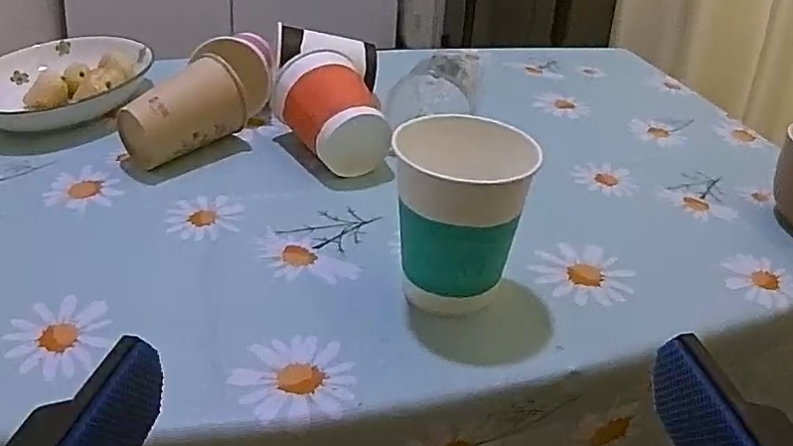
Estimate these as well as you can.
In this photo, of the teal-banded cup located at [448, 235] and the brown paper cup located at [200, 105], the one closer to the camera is the teal-banded cup.
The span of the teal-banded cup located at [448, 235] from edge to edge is 5.9 cm.
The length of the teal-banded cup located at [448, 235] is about 10.6 cm.
